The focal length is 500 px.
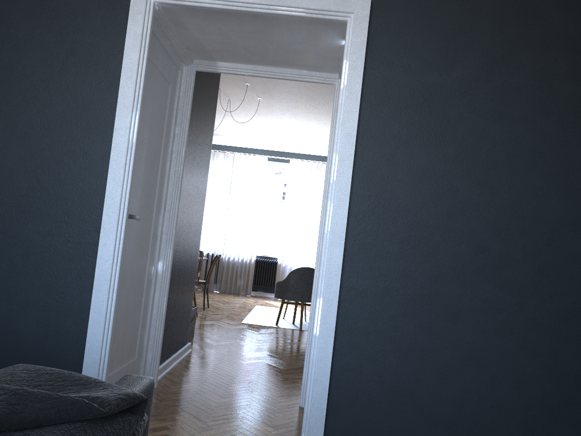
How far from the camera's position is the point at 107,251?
242cm

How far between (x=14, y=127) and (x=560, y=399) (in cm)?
294

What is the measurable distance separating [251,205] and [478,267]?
7.74m

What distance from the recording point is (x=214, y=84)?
173 inches

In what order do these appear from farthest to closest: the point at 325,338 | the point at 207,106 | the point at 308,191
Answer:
the point at 308,191, the point at 207,106, the point at 325,338

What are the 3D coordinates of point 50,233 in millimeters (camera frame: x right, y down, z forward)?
(-1178, 37, 2467)

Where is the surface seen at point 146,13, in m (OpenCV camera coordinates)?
(-0.71, -1.05, 2.49)

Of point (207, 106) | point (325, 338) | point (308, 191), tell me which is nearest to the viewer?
point (325, 338)

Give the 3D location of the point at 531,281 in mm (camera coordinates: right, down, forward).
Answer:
(1142, 265, 2386)

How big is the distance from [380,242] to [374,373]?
0.62m

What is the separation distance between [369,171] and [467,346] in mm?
951

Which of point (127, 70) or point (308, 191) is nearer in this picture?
point (127, 70)

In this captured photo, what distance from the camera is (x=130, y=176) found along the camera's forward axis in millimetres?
2467

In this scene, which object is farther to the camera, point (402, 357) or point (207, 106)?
point (207, 106)

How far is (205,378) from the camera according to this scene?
12.2ft

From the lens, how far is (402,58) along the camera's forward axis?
2.45m

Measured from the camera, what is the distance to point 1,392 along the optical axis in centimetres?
103

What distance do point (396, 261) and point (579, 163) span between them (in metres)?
0.99

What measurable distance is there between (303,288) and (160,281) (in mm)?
3288

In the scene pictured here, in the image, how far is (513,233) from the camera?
240cm

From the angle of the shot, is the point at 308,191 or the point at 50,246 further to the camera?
the point at 308,191

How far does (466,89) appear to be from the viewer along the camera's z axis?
244cm

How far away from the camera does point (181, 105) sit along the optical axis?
3.40 meters
